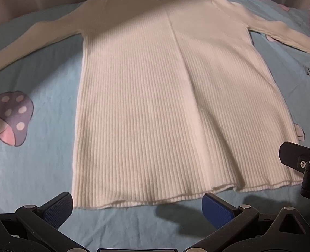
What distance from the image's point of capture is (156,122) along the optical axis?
0.845 ft

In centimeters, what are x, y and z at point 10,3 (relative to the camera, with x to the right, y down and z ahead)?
(-44.0, -40.9, 43.2)

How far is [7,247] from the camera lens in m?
0.047

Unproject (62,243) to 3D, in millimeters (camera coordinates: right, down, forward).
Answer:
(-34, 43, 60)

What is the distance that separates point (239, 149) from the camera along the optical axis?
23.9 centimetres

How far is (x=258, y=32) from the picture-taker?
15.58 inches

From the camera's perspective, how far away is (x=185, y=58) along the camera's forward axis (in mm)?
324

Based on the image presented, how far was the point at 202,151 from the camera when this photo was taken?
0.231 m

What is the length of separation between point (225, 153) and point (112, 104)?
0.521ft

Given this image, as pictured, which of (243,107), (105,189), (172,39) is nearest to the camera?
(105,189)

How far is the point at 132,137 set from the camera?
0.247 metres

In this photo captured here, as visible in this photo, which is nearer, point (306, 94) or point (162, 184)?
point (162, 184)

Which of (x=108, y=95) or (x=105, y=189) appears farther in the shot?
(x=108, y=95)

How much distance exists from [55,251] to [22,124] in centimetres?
26.9

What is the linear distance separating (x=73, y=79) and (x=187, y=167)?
0.225m

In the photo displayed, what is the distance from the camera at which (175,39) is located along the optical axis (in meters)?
0.351

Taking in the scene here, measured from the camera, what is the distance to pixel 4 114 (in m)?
0.271

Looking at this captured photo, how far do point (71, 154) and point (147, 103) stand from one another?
0.121m

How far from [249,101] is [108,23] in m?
0.319

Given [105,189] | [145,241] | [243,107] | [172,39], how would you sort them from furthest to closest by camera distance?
[172,39]
[243,107]
[105,189]
[145,241]

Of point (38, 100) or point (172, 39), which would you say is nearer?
point (38, 100)

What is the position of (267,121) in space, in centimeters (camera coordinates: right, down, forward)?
(16.3, -1.0, 26.1)

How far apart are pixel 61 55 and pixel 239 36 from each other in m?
0.360
